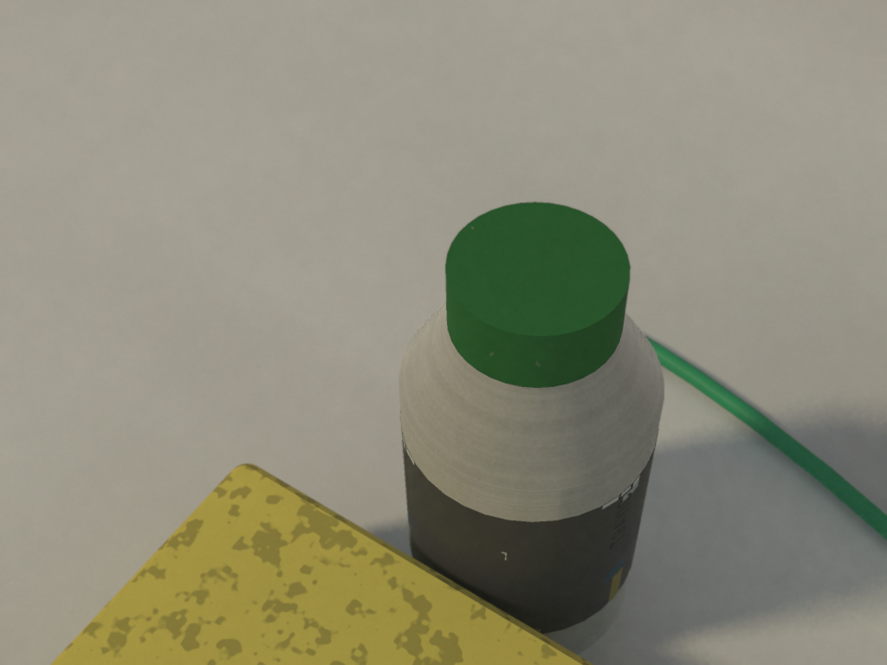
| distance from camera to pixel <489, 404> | 0.203 metres |
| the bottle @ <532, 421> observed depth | 0.202 metres |
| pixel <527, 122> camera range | 0.371 metres |
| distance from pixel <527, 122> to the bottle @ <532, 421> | 0.187 metres |
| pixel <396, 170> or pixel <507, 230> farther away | Pixel <396, 170> |
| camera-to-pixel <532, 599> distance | 0.234 metres |
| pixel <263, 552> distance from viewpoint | 0.235 metres |
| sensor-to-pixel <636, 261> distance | 0.333 metres |
